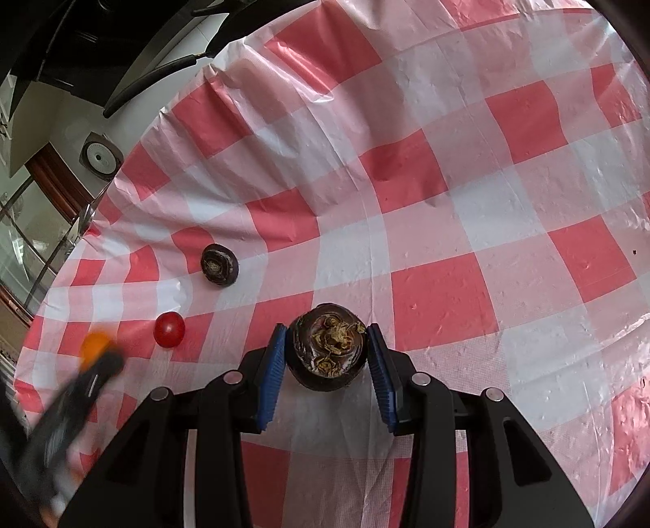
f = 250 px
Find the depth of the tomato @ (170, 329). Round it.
0.21 metres
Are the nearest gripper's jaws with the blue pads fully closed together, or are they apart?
Open, with the jaws apart around a dark round object
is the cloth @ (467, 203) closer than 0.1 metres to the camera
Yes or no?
no
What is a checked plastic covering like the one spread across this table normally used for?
It is used to protect a table from spills and dirt.
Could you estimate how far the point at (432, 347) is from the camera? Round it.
0.11 metres
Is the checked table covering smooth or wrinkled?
Wrinkled
